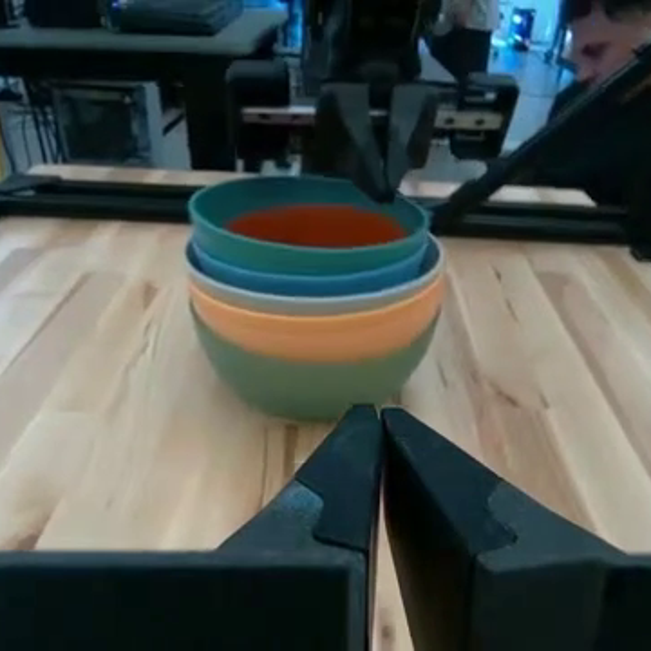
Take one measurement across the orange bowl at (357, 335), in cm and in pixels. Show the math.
True size ≈ 13.9 cm
Edge pixels: (206, 323), (433, 318)
Apparent size = √((433 − 206)² + (323 − 318)²) = 227 px
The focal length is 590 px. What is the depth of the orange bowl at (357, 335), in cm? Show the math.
Distance = focal length × true size / apparent size = 590 × 13.9 / 227 = 36.1 cm
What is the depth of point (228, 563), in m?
0.035
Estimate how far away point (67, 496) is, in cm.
33.3
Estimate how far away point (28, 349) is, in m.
0.451
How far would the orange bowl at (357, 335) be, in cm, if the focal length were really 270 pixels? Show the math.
Distance = focal length × true size / apparent size = 270 × 13.9 / 227 = 16.5 cm
